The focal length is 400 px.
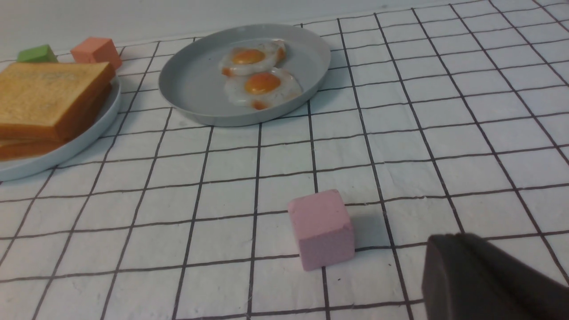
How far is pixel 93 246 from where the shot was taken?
0.306 m

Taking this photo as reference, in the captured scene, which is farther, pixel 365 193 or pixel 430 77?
pixel 430 77

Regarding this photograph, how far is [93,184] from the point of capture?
0.358 m

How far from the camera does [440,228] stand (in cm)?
27.9

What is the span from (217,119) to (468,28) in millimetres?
317

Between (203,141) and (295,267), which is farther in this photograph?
(203,141)

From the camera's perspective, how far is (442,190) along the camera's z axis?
0.304 meters

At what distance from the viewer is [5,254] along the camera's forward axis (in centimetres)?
31.1

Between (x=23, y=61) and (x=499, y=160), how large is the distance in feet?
1.721

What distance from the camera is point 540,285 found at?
0.247 ft

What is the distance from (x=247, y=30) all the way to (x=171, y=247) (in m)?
0.318

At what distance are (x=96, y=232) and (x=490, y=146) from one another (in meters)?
0.324

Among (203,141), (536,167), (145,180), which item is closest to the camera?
(536,167)

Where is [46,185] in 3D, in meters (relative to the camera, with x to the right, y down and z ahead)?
(-0.221, 0.016, 0.364)

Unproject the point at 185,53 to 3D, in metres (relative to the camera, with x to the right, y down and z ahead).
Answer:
(-0.129, -0.137, 0.485)

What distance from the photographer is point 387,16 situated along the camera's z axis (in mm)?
527

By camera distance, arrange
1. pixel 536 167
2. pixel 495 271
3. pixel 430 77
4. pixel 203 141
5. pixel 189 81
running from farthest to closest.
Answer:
pixel 189 81
pixel 430 77
pixel 203 141
pixel 536 167
pixel 495 271

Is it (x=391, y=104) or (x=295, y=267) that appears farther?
(x=391, y=104)

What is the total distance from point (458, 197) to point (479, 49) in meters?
0.223

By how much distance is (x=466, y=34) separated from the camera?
18.47 inches

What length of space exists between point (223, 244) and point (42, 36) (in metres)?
0.476

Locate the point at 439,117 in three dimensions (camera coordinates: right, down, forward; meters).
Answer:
(0.133, -0.045, 0.366)

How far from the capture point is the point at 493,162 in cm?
31.8
